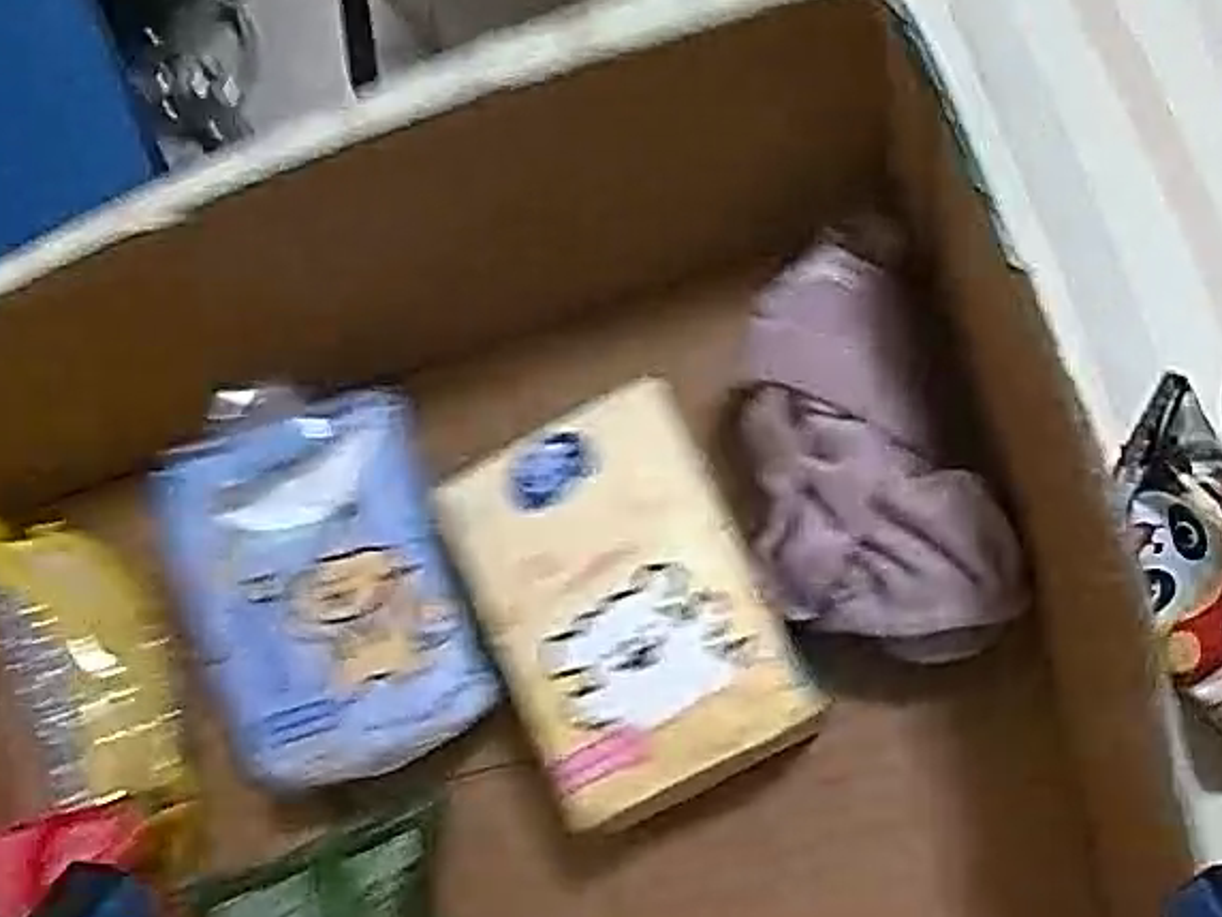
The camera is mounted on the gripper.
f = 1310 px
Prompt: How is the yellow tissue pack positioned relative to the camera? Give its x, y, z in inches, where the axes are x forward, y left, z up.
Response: 11.8, 0.3, -1.2

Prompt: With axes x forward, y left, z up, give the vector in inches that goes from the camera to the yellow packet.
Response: 13.5, 6.5, -2.0

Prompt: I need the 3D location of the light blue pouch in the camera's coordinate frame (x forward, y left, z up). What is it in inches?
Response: 13.4, 3.6, -1.3

